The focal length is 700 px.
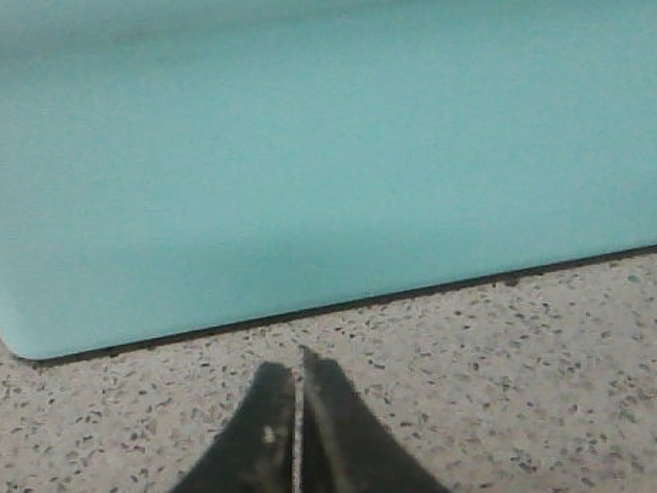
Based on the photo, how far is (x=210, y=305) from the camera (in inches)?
7.27

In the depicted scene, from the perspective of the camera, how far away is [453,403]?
0.173 m

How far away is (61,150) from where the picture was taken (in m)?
0.146

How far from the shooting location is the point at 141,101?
0.143 m

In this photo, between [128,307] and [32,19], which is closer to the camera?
[32,19]

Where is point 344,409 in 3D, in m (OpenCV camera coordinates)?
(0.002, 0.022, 0.096)

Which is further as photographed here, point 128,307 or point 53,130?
point 128,307

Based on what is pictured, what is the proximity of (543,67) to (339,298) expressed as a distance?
79 millimetres

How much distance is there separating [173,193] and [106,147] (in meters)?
0.018

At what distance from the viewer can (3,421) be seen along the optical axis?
0.567 feet

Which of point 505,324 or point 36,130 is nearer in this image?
point 36,130

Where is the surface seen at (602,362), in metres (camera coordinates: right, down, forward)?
(0.069, 0.029, 0.182)

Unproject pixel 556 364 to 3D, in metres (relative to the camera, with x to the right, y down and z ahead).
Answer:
(0.058, 0.030, 0.182)

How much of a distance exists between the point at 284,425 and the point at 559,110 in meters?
0.115

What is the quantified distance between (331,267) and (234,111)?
5.4 centimetres

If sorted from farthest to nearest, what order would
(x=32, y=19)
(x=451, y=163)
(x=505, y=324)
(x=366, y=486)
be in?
(x=505, y=324)
(x=451, y=163)
(x=32, y=19)
(x=366, y=486)

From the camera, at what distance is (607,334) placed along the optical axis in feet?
0.626

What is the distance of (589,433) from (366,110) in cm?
8.9

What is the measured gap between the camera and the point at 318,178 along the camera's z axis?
166mm

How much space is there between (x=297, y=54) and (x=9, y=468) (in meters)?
0.115

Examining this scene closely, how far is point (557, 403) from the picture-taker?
0.172 m

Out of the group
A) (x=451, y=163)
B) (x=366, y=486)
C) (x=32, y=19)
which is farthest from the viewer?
(x=451, y=163)

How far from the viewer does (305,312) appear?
0.201 metres
